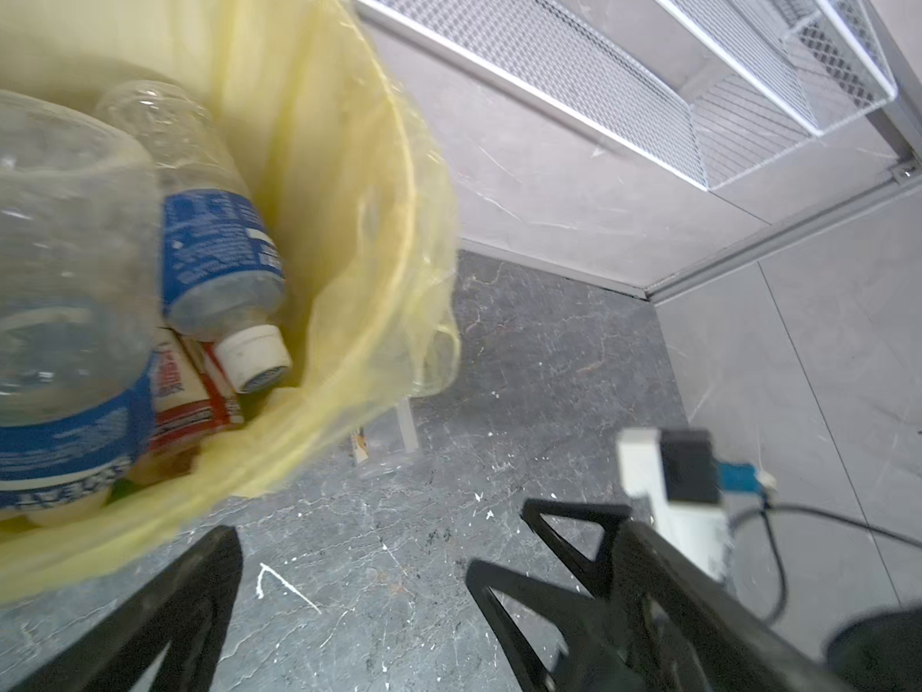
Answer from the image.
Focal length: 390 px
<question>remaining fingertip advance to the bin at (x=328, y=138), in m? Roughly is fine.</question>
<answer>0.18 m</answer>
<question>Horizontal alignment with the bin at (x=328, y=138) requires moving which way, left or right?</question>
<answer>Left</answer>
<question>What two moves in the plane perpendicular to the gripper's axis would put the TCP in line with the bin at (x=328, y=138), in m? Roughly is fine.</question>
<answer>0.05 m left; 0.08 m up</answer>
